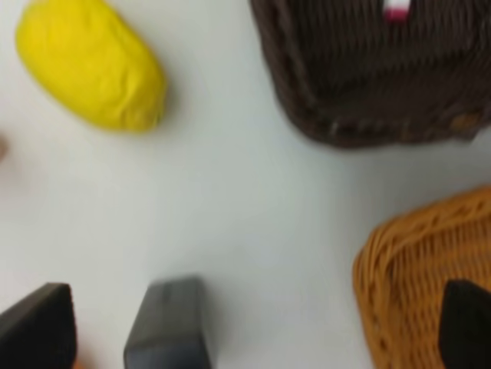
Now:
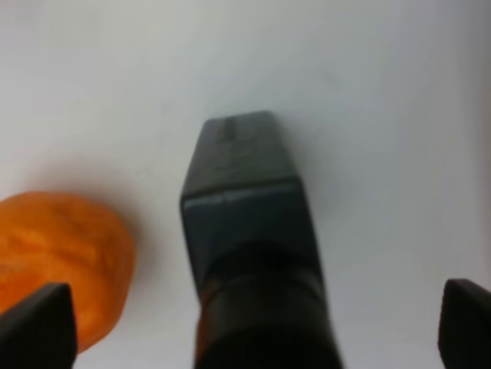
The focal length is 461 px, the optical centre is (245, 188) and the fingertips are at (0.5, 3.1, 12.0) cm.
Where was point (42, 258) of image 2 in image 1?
out of view
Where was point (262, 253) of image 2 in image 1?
out of view
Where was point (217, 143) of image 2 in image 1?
[156, 304]
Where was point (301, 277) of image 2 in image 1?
out of view
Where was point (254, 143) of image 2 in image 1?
[181, 305]
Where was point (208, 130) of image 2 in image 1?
[151, 293]
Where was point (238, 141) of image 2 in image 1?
[171, 302]
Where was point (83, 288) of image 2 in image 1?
out of view
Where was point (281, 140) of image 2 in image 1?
[201, 301]
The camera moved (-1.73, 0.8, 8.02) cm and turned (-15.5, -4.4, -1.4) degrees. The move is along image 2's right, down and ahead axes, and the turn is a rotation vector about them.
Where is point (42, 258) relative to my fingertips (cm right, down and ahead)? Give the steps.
Match in image 1: out of view, so can't triangulate
Depth by eye ≈ 17.6 cm
Right of the camera ≈ -7.6 cm
Down from the camera ≈ 2.6 cm
From the fingertips = (right, down, depth) - fingertips = (-7.6, 2.6, 17.6) - (0.5, 3.1, 12.0) = (-8.1, -0.5, 5.6) cm
Is that point where the fingertips would close? no
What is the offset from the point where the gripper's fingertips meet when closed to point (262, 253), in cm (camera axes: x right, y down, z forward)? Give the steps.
Match in image 1: out of view, so can't triangulate
Depth by eye ≈ 11.7 cm
Right of the camera = (x - centre x) × depth / focal length = (262 - 245) × 11.7 / 461 = 0.4 cm
Down from the camera = (y - centre y) × depth / focal length = (253 - 188) × 11.7 / 461 = 1.6 cm
From the fingertips = (right, down, depth) - fingertips = (0.4, 1.6, 11.7) - (0.5, 3.1, 12.0) = (-0.1, -1.5, -0.3) cm
Is that point where the fingertips would close? maybe
